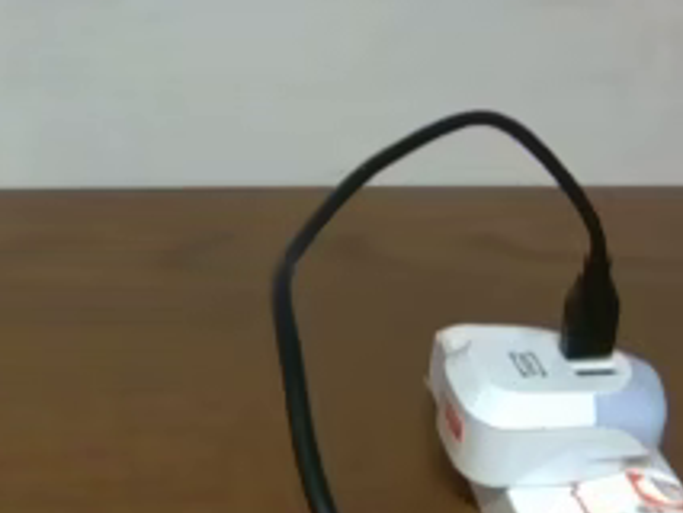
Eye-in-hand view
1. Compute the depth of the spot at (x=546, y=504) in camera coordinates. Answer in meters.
0.345 m
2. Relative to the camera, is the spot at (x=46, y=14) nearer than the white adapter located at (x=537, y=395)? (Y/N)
N
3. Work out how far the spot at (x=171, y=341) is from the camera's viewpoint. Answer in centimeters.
46.4 cm
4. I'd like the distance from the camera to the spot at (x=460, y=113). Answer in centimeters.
62.9 cm
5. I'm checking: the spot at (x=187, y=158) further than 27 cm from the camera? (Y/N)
Y
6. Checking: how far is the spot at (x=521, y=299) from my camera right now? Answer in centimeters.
52.3 cm
